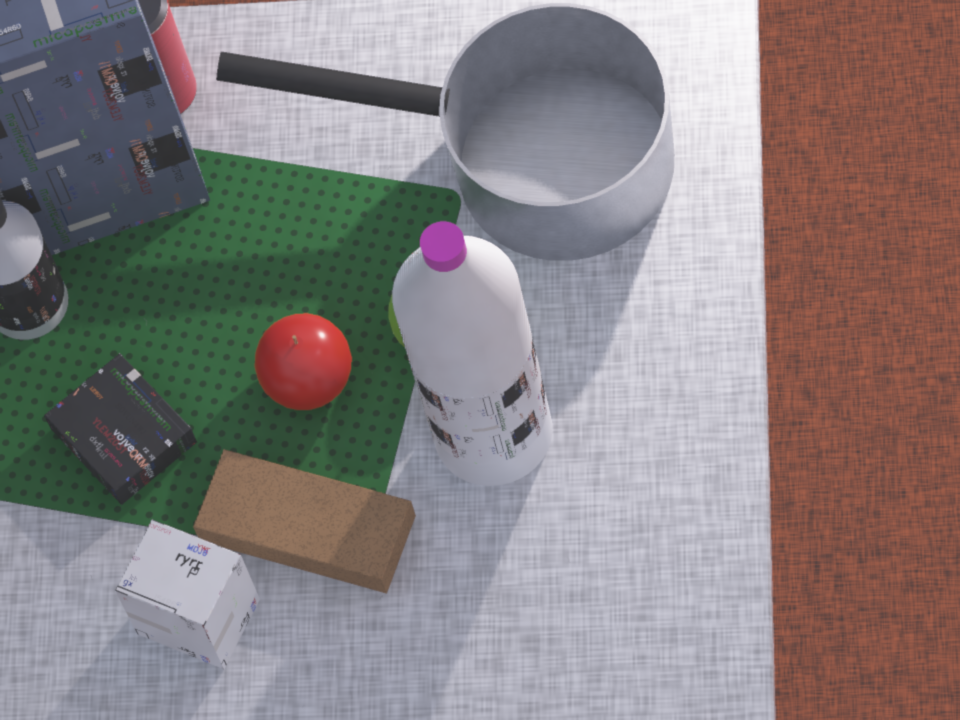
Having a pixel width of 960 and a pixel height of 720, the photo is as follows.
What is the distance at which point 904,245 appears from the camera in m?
4.08

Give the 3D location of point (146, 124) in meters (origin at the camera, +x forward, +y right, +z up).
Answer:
(3.048, -0.244, 0.172)

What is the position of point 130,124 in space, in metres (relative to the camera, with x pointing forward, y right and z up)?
(3.041, -0.255, 0.172)

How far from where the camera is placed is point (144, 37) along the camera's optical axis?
2945mm

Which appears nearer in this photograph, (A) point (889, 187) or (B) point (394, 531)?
(B) point (394, 531)

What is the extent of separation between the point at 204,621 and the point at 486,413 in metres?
0.25

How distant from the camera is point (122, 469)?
3057mm

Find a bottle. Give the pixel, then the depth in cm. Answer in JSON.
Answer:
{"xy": [473, 356], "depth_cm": 285.1}

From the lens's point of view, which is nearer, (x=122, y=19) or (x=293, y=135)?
(x=122, y=19)

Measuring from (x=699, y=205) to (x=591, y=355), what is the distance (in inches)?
5.73

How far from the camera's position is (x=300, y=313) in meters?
3.12

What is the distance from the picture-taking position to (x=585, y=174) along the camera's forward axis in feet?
10.32

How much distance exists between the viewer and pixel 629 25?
3090 mm

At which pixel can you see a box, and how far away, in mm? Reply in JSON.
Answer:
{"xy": [120, 428], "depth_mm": 3071}

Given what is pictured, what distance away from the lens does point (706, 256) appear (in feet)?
10.20

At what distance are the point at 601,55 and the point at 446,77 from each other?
0.14 metres

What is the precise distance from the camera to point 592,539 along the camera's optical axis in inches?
118.99

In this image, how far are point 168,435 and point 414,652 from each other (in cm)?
24.7

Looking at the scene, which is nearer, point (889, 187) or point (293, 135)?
point (293, 135)
